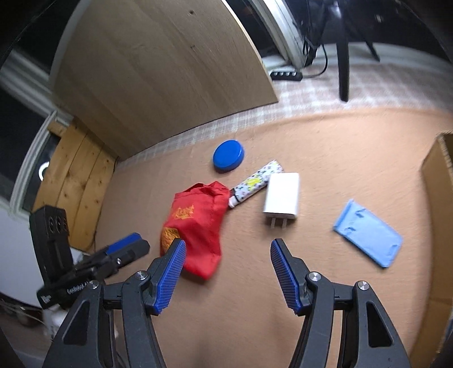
**Ranking the objects by how close they appear to the image's bottom edge, closest first, does the white charger plug rank above the power strip?
A. no B. yes**
B. yes

**If the photo is cropped starting at the lower edge, would the blue round lid be removed before the power strip?
A. no B. yes**
B. yes

**Suppose the image were accidentally flipped left-to-right. On which side of centre would the light blue flat holder at (368, 236) then be, right or left?
A. left B. right**
A. left

